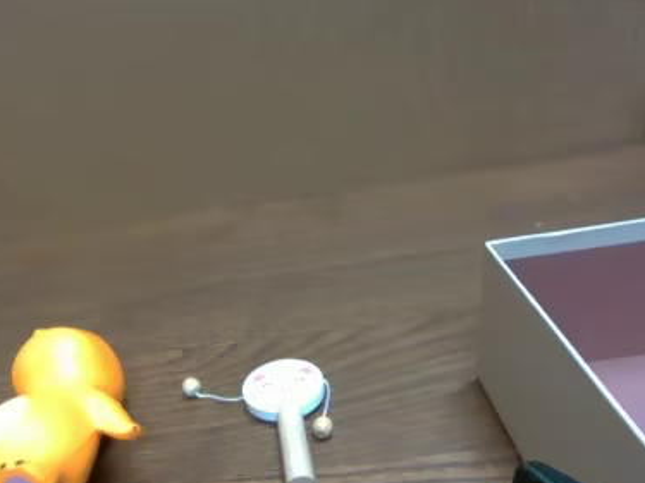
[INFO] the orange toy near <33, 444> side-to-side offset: Left 9.2 centimeters.
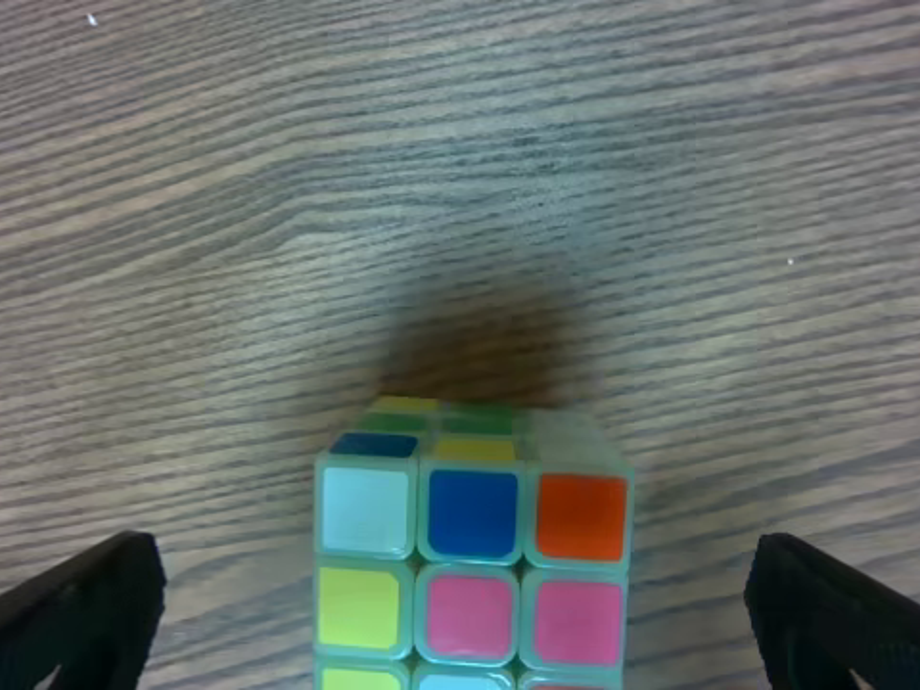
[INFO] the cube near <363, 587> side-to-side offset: Left 1.4 centimeters.
